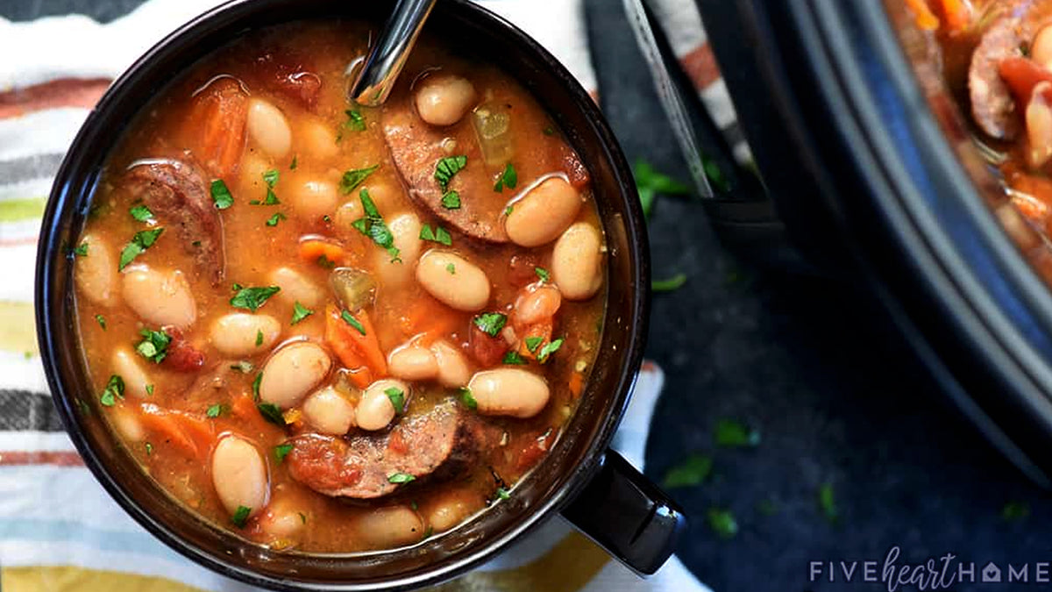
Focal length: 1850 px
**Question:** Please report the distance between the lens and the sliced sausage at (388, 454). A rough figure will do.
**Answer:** 36 centimeters

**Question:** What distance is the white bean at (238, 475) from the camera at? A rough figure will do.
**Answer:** 35 centimeters

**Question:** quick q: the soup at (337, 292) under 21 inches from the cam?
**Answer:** Yes

